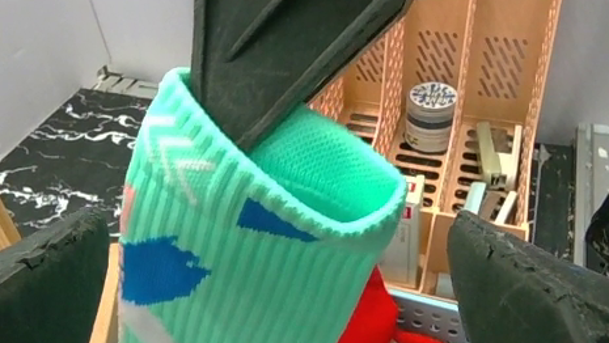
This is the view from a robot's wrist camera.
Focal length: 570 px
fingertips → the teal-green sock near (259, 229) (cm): 0.5
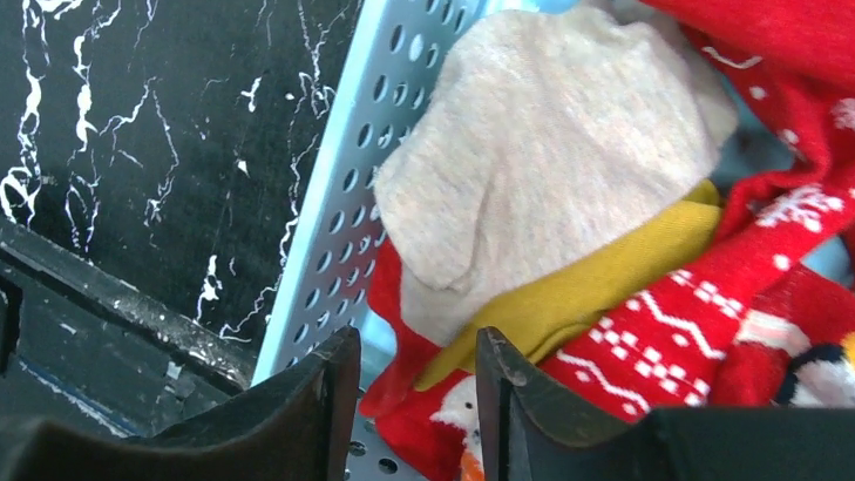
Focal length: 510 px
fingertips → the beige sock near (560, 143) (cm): 8.2
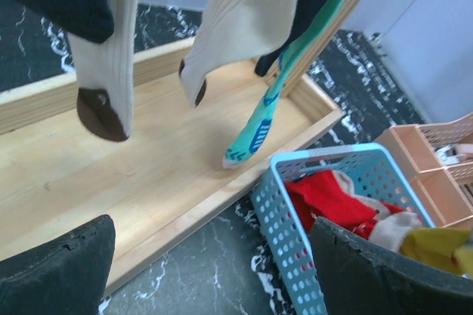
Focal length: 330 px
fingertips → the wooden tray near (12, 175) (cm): 30.1
